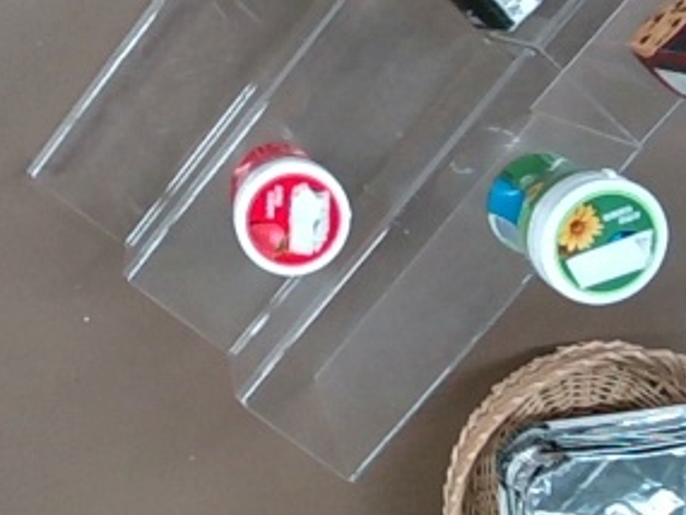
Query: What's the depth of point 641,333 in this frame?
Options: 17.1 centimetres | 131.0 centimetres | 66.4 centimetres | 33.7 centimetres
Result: 66.4 centimetres
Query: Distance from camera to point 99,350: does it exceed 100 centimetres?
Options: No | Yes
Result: No
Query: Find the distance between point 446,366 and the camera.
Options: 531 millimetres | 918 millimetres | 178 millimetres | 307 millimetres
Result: 531 millimetres
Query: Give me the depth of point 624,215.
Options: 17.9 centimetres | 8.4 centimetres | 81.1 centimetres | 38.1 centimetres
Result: 38.1 centimetres
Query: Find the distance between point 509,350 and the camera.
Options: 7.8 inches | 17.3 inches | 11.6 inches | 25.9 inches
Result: 25.9 inches
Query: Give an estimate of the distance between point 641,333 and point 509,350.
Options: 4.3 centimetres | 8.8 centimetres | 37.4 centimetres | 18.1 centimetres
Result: 8.8 centimetres
